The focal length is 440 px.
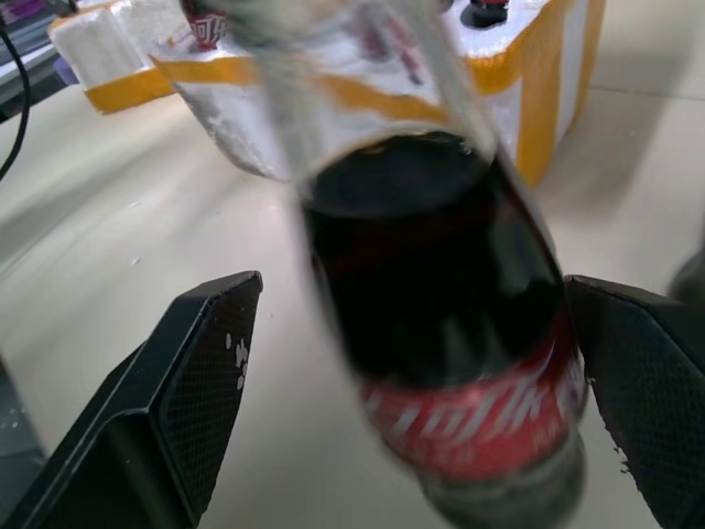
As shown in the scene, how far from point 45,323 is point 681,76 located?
17.55 inches

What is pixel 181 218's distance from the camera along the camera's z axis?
332 mm

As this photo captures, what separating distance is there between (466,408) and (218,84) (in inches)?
10.45

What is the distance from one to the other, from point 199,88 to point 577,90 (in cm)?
23.6

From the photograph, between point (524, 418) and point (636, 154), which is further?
point (636, 154)

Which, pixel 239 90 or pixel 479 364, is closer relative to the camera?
pixel 479 364

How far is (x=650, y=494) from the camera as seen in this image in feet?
0.22

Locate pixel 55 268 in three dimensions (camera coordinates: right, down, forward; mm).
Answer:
(-227, 3, 336)

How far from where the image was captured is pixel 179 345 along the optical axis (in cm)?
6.5

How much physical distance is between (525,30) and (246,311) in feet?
0.54

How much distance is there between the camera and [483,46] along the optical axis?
0.568 ft

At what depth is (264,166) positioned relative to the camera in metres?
0.32

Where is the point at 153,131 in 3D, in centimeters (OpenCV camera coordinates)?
(-20.7, -14.2, 46.4)

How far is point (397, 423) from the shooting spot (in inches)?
3.07

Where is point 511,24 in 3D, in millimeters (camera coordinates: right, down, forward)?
(68, -99, 178)

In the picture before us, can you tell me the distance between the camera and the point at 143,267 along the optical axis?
30.4cm

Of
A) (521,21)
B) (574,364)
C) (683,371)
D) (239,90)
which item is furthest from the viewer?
(239,90)

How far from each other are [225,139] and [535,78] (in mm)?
212

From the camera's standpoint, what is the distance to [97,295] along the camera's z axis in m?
0.30

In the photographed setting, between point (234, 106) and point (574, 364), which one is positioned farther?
point (234, 106)

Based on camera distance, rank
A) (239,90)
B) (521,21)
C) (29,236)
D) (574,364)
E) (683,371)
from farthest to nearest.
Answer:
(29,236) > (239,90) > (521,21) > (574,364) > (683,371)

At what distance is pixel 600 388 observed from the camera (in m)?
0.08

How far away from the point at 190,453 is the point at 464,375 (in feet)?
0.15
